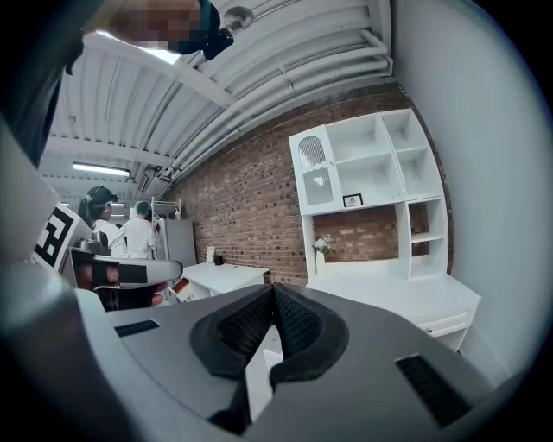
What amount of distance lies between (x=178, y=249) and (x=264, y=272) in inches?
60.07

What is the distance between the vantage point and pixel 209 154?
1.884m

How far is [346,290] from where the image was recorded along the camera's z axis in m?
0.675

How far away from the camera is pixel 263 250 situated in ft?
4.637

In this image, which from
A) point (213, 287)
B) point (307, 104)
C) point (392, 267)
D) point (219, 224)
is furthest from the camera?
point (219, 224)

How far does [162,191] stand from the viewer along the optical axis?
2.751 metres

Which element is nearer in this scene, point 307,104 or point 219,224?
point 307,104

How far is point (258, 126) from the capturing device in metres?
1.453

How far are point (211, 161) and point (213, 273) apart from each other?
1.697 metres

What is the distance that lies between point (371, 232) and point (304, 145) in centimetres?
86.4

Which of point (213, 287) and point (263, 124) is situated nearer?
point (213, 287)

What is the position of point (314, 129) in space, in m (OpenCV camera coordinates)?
(0.273, -0.650, 0.827)

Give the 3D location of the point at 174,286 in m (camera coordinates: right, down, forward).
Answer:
(-1.274, 0.848, 1.282)

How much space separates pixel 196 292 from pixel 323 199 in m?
1.631

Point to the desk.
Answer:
(407, 298)

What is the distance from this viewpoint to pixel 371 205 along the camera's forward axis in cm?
70.3

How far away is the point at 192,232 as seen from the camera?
79.51 inches

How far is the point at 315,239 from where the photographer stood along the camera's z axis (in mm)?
1137
